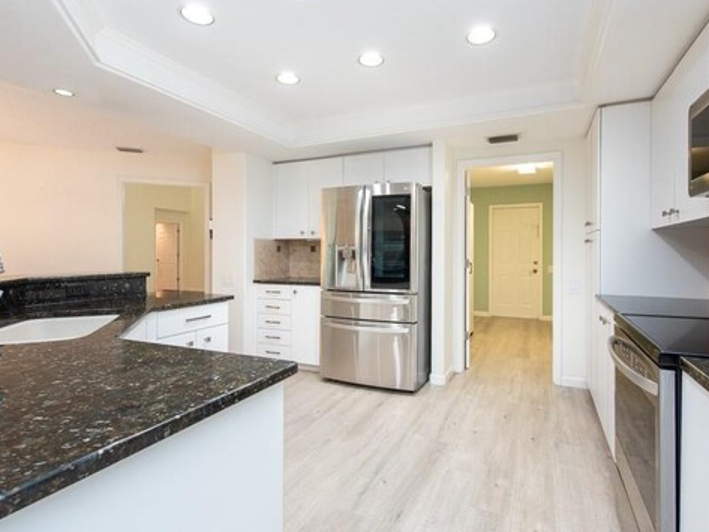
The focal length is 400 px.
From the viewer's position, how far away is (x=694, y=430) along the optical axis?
1069 millimetres

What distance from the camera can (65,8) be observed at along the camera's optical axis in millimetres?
1720

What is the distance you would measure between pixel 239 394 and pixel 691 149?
1.78 m

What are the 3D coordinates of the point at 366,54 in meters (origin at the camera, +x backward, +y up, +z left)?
(-2.34, 1.28, -0.08)

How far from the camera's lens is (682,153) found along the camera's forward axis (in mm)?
1796

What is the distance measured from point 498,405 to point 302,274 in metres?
2.56

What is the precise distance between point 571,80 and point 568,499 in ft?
8.11

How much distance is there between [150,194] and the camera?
252 inches

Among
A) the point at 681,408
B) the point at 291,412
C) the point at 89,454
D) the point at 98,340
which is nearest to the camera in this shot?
the point at 89,454

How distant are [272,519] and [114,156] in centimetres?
492

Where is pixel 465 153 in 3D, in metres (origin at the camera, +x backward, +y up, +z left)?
(-3.72, 1.09, -1.08)

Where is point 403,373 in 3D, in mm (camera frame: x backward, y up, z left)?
(-3296, -880, -422)

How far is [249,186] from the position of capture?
4.03 metres

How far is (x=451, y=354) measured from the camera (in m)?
3.77

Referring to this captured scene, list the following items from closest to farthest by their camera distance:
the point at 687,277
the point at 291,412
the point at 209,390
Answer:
the point at 209,390
the point at 687,277
the point at 291,412

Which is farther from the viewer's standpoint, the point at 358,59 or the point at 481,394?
the point at 481,394

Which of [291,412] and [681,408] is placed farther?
[291,412]

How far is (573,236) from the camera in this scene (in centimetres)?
334

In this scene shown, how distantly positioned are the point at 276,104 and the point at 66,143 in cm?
270

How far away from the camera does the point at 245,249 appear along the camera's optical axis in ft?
13.2

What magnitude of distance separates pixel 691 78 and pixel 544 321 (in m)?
5.23

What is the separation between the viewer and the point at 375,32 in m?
2.09

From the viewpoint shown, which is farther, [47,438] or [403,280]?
[403,280]
